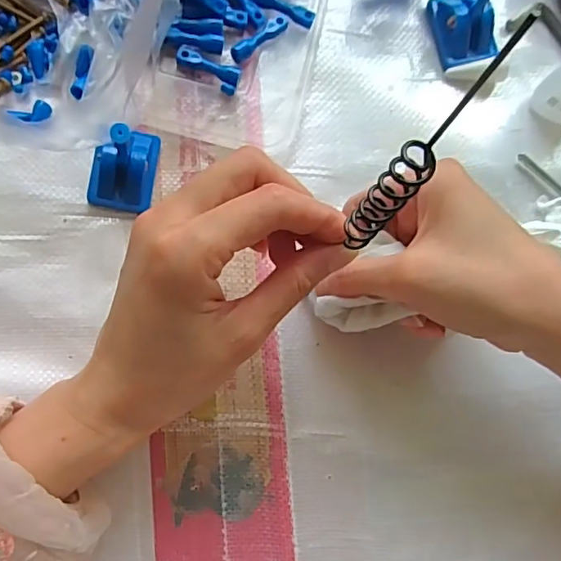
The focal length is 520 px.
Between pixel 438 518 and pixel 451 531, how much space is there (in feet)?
0.035

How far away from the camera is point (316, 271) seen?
0.222 m

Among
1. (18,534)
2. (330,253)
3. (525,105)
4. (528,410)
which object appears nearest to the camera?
(18,534)

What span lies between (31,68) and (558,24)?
321mm

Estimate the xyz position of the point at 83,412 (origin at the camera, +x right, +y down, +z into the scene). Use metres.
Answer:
(-0.084, 0.056, 0.205)

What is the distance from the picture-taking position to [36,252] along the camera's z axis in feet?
0.888

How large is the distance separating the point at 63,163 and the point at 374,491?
249 millimetres

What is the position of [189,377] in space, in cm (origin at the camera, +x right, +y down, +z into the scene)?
(-3.8, 4.1, 20.8)

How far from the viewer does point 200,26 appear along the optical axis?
31.2 centimetres

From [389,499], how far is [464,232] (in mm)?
148

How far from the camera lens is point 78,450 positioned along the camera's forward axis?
20.0cm

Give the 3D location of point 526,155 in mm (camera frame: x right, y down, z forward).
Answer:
(143, -70, 348)

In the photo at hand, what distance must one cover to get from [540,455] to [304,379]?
0.148m

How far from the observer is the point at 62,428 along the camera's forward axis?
202 millimetres

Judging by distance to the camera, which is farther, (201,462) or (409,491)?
(409,491)

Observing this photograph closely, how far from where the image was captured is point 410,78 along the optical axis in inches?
13.72

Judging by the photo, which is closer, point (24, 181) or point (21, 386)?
point (21, 386)

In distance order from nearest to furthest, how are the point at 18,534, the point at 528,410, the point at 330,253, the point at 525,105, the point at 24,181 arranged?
1. the point at 18,534
2. the point at 330,253
3. the point at 24,181
4. the point at 528,410
5. the point at 525,105

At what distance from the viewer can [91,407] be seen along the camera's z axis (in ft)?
0.676

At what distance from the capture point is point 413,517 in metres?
0.285

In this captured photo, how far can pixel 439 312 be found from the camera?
24.4 cm

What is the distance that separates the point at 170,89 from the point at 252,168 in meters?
0.126

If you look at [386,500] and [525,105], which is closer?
[386,500]
